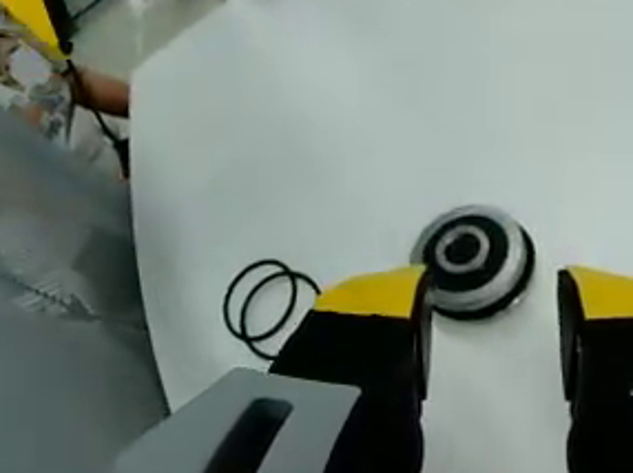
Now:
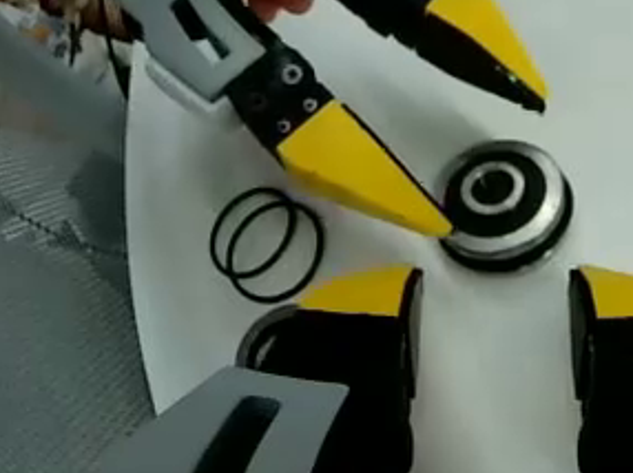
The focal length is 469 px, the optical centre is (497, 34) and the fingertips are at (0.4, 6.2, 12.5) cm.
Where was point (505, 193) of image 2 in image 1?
[473, 253]
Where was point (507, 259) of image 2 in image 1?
[479, 309]
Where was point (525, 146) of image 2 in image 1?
[490, 210]
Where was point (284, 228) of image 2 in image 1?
[288, 295]
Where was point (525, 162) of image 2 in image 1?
[490, 224]
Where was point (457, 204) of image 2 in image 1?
[432, 265]
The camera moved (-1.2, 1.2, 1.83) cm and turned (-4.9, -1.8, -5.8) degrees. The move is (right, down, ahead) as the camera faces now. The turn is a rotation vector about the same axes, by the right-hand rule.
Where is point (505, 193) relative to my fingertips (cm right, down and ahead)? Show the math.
In image 1: (473, 253)
Lens distortion: too large to triangulate
Depth by eye ≈ 13.1 cm
Right of the camera ≈ 0.2 cm
Down from the camera ≈ 4.6 cm
Offset = (right, down, depth) - fingertips = (0.2, 4.6, 13.1) - (0.4, 6.2, 12.5) = (-0.2, -1.6, 0.6) cm
Between the fingers? maybe
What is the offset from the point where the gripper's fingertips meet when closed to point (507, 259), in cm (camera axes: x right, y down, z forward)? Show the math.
In image 1: (479, 309)
Lens distortion: too large to triangulate
Depth by eye ≈ 12.2 cm
Right of the camera ≈ 0.3 cm
Down from the camera ≈ 6.4 cm
Offset = (right, down, depth) - fingertips = (0.3, 6.4, 12.2) - (0.4, 6.2, 12.5) = (-0.1, 0.2, -0.3) cm
Between the fingers? yes
